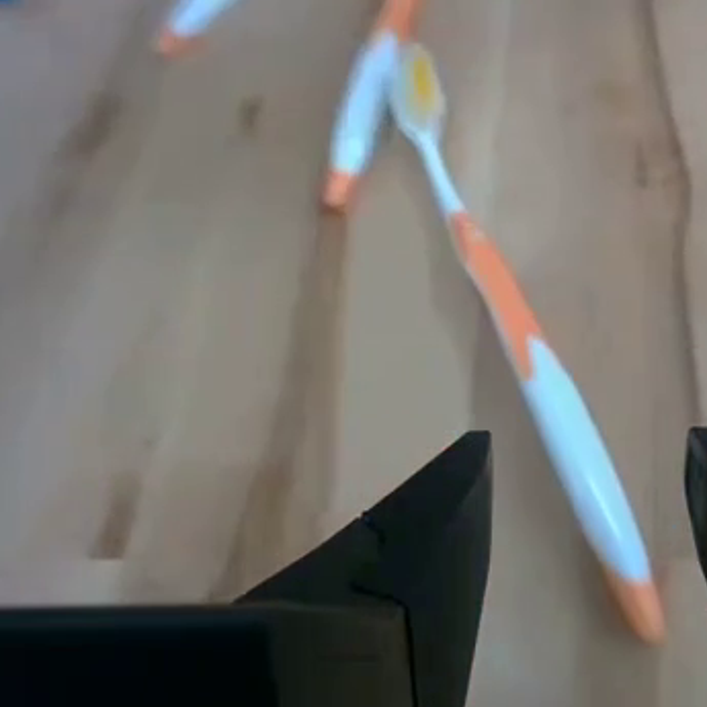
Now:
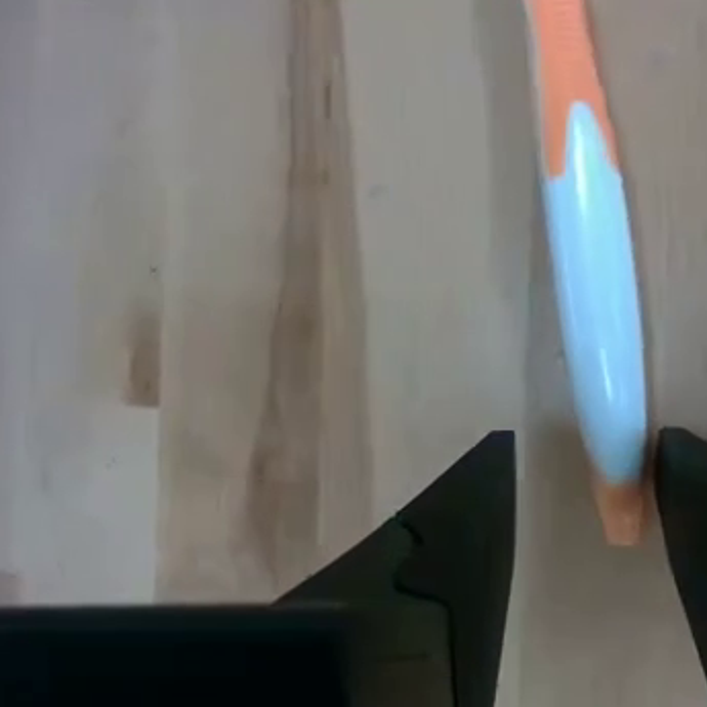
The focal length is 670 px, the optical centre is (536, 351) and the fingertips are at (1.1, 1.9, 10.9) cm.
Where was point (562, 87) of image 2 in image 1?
[518, 325]
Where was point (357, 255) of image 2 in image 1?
[333, 430]
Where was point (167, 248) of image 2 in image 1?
[164, 427]
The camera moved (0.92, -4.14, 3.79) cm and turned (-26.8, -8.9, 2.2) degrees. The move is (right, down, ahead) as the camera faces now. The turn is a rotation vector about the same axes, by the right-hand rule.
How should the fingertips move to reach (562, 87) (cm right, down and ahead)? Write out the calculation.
Same point in image 1: (518, 325)
Lens distortion: small
With the camera's turn undone = (518, 325) rotated by (26.8, 8.9, -2.2) degrees = (622, -25)
Shift in y = -25 - 87 = -112 px
Pixels from centre = -25 - 351 = -376 px
Depth = (focal length * move down - pixels from centre * move ahead) / shift = (670 * (-4.14) - (-376) * 3.79) / (-112) = (-2773.8 - (-1425.04)) / (-112) = -1348.76 / (-112) = 12.0 cm
Right of the camera = (x - centre x) * depth / focal length = (562 - 536) * 12.0 / 670 = 0.5 cm
Down from the camera = (y - centre y) * depth / focal length = (87 - 351) * 12.0 / 670 = -4.7 cm
Offset = (right, down, depth) - fingertips = (0.5, -4.7, 12.0) - (1.1, 1.9, 10.9) = (-0.6, -6.6, 1.1) cm
Would closing now pinch that exact spot? no
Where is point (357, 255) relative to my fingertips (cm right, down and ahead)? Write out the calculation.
Same point in image 1: (333, 430)
Lens distortion: small
With the camera's turn undone = (333, 430) rotated by (26.8, 8.9, -2.2) degrees = (433, 115)
Shift in y = 115 - 255 = -140 px
Pixels from centre = 115 - 351 = -236 px
Depth = (focal length * move down - pixels from centre * move ahead) / shift = (670 * (-4.14) - (-236) * 3.79) / (-140) = (-2773.8 - (-894.44)) / (-140) = -1879.36 / (-140) = 13.4 cm
Right of the camera = (x - centre x) * depth / focal length = (357 - 536) * 13.4 / 670 = -3.6 cm
Down from the camera = (y - centre y) * depth / focal length = (255 - 351) * 13.4 / 670 = -1.9 cm
Offset = (right, down, depth) - fingertips = (-3.6, -1.9, 13.4) - (1.1, 1.9, 10.9) = (-4.7, -3.8, 2.5) cm
Would closing now pinch that exact spot? no
